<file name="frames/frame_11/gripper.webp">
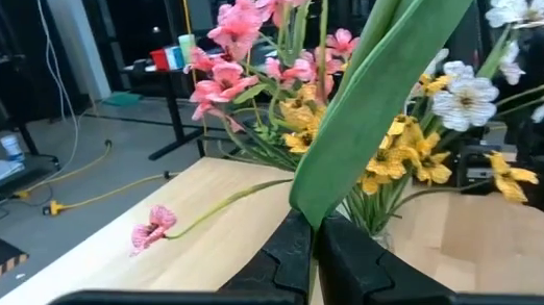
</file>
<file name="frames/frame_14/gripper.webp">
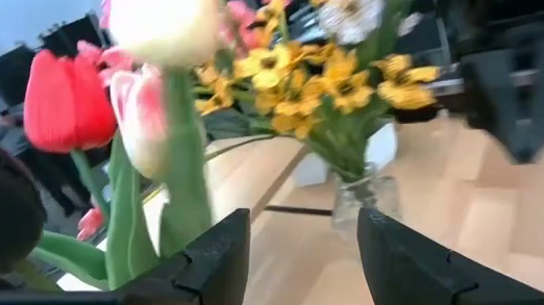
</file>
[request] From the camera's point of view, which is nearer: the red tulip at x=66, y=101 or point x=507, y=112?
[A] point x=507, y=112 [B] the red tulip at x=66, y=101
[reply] B
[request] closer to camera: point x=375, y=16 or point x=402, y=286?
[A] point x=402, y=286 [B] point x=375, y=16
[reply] A
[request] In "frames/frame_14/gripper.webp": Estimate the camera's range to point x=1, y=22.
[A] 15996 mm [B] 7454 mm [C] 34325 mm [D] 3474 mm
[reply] D
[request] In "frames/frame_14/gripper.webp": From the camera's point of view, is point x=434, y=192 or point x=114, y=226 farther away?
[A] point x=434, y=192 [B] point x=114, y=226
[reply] A
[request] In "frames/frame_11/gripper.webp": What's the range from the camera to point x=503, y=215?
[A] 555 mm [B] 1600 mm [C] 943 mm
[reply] A
